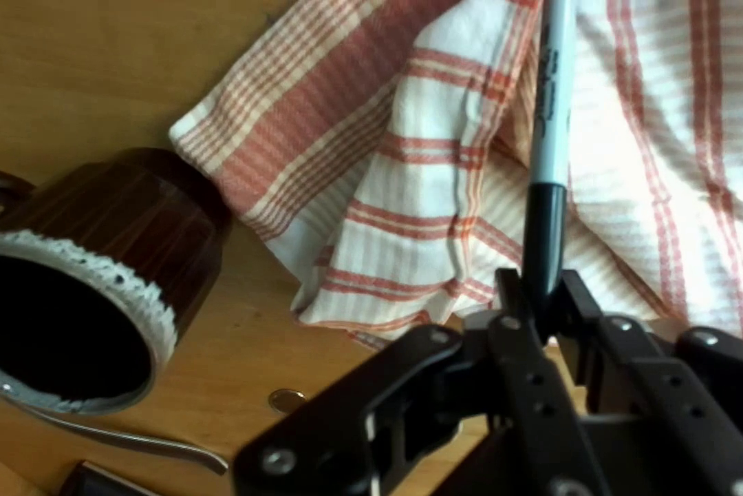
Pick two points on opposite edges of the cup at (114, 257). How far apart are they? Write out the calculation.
Physical size ≈ 9.4 cm
Edges: (114, 158), (114, 410)
Size in the image = 410 − 158 = 252 px
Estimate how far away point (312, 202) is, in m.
0.232
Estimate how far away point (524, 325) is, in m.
0.127
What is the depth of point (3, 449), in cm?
34.9
